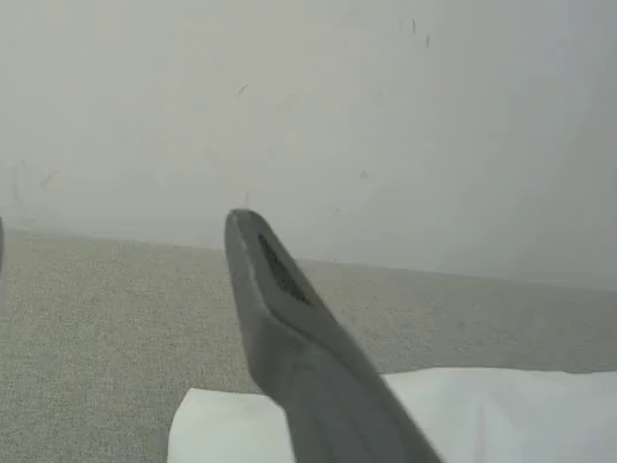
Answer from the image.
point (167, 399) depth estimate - 32 centimetres.
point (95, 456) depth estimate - 28 centimetres.
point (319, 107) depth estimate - 62 centimetres.
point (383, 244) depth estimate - 73 centimetres.
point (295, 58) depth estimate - 58 centimetres.
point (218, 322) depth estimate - 40 centimetres.
